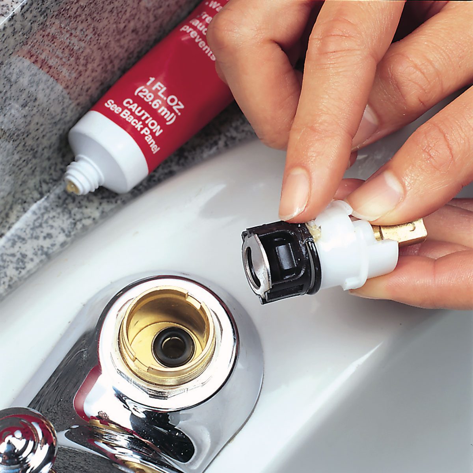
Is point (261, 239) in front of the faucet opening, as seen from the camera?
yes

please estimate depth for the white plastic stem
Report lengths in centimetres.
Roughly 21.7 centimeters from the viewpoint.

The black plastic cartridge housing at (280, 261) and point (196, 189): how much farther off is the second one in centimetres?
Point (196, 189) is 7.1 centimeters farther back.

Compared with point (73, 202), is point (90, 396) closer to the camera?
yes

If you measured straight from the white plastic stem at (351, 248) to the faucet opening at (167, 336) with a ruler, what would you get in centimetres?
6.4 centimeters or so.

